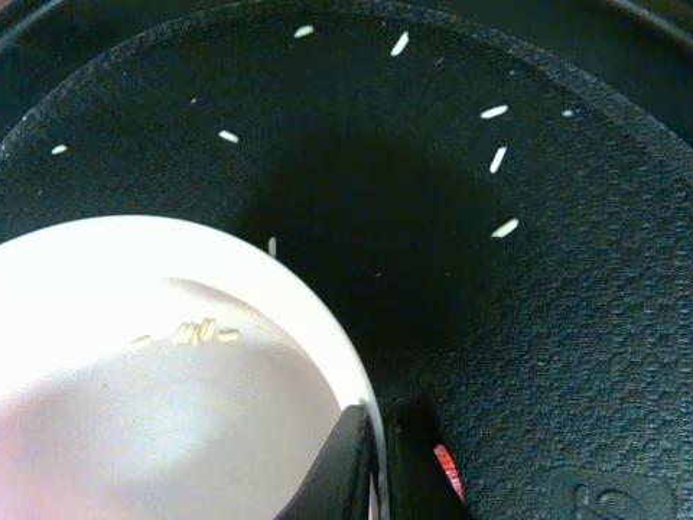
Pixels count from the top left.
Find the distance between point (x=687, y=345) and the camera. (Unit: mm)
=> 99 millimetres.
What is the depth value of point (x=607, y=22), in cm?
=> 9.8 centimetres.
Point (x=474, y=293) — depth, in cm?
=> 11.7 centimetres.
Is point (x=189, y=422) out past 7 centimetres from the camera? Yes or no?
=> Yes.
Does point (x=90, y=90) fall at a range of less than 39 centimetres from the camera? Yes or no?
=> Yes.
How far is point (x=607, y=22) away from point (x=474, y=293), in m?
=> 0.067 metres.
